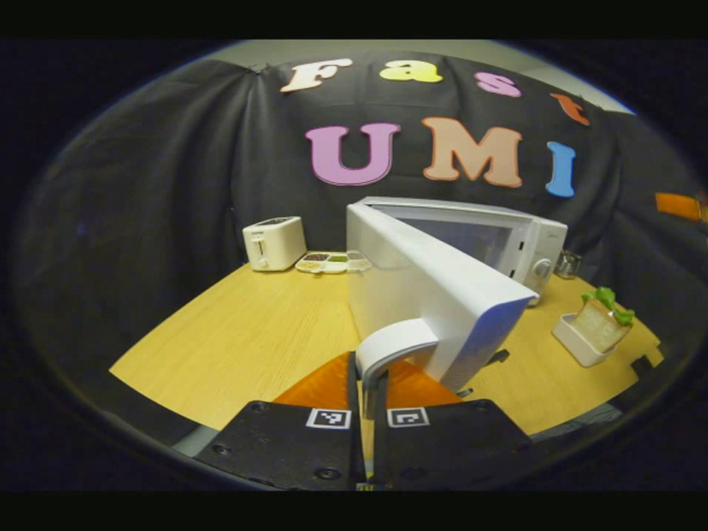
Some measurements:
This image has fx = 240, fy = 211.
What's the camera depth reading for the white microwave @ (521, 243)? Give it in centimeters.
39.5
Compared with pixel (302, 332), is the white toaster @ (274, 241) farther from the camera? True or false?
true
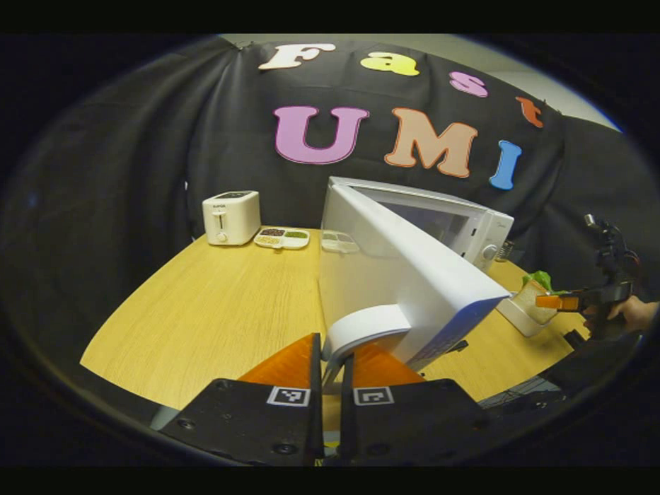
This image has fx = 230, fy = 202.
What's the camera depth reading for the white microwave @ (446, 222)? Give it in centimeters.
48.1
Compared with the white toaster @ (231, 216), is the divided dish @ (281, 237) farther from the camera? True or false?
true
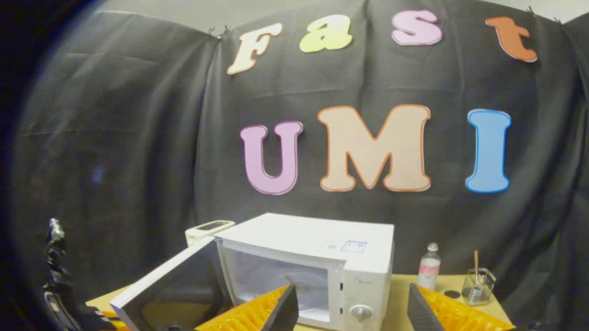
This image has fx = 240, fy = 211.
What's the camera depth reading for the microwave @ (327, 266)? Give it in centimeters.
37.5
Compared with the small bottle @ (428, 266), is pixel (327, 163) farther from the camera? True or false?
true
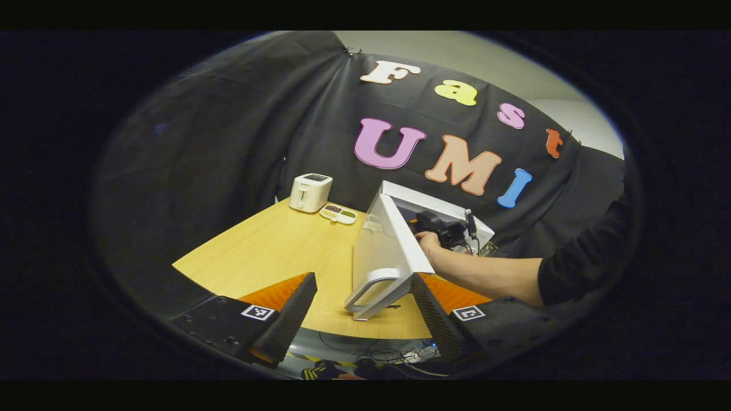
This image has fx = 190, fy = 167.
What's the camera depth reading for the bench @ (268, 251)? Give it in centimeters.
41.2
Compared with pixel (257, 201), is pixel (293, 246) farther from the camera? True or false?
false
